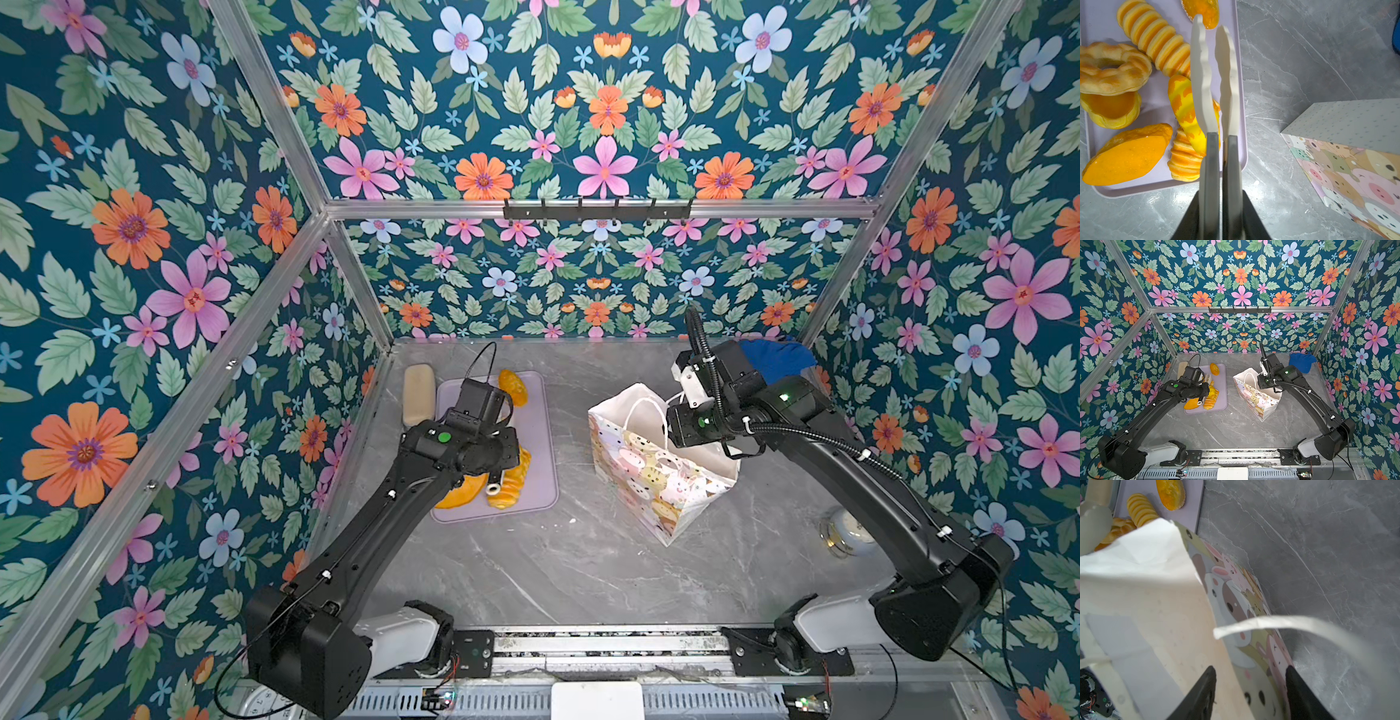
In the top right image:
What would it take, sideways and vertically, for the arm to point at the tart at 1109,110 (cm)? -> 14.4 centimeters left, then 2.1 centimeters up
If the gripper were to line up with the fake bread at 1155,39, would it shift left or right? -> left
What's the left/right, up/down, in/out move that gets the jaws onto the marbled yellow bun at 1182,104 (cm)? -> 5.1 centimeters left, then 2.5 centimeters up, then 11.3 centimeters forward
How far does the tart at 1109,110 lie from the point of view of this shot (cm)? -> about 17.5 centimeters
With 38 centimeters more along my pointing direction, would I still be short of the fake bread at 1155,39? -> no
